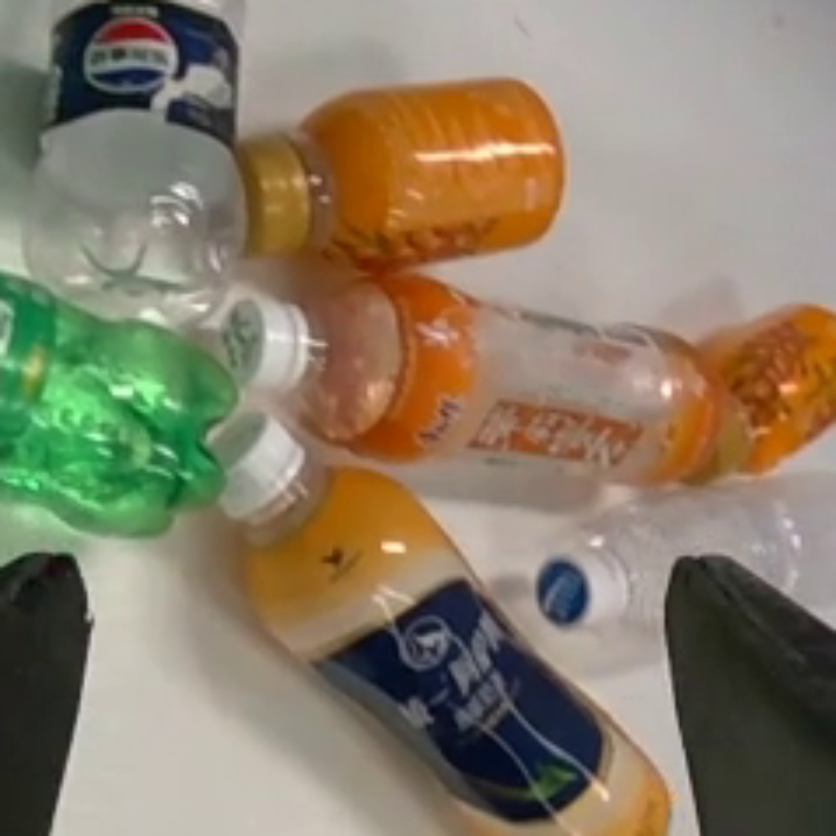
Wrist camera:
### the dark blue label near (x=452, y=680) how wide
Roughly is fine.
5 centimeters.

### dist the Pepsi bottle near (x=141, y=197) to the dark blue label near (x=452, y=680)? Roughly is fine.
18 centimeters.

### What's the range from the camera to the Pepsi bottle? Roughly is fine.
37 centimeters.

